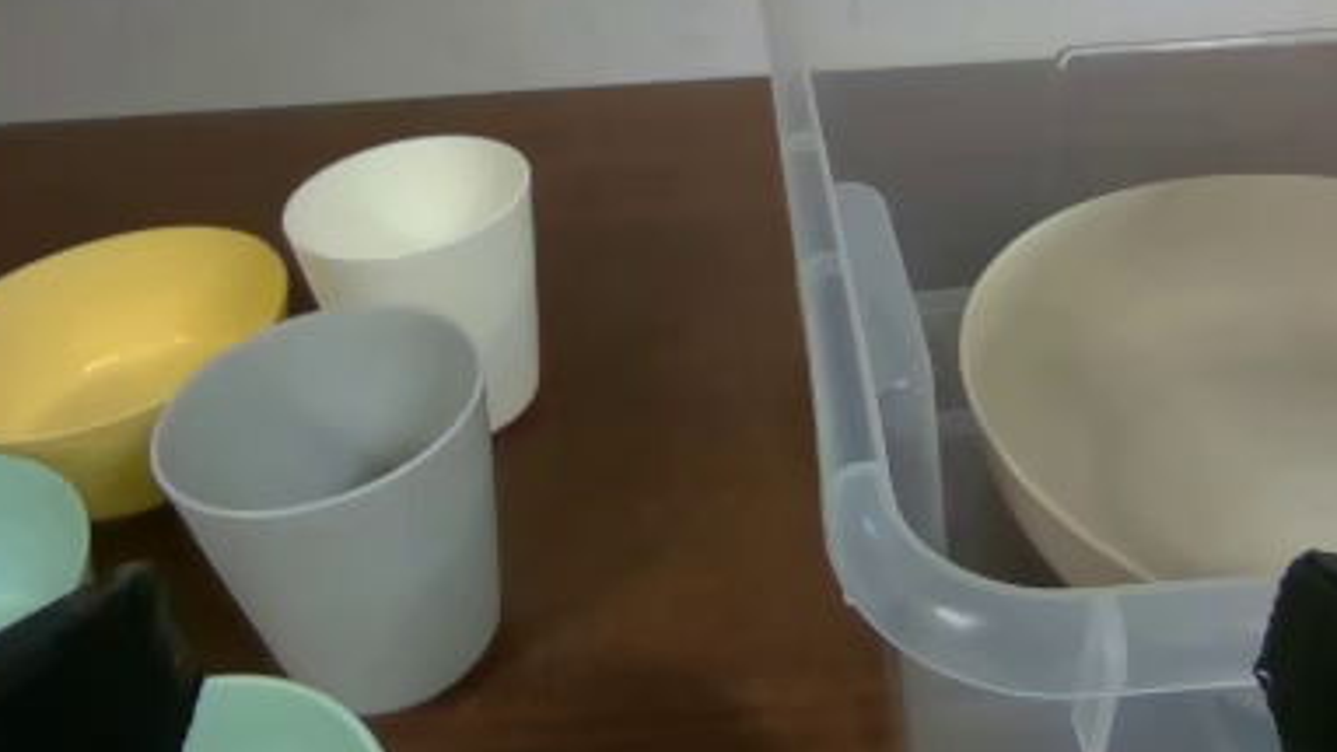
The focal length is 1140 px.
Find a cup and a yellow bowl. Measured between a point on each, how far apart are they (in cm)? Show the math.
Cup: at (411, 218), depth ≈ 37.8 cm
Yellow bowl: at (40, 376), depth ≈ 39.7 cm
Gap in the image plane ≈ 14.8 cm
Depth gap = 39.7 - 37.8 = 1.9 cm
Straight-line distance = sqrt(gap in the image plane^2 + depth gap^2) = sqrt(14.8^2 + 1.9^2) = 14.9 cm
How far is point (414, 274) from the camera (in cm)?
32.4
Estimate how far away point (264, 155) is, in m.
0.59
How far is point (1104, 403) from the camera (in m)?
0.34
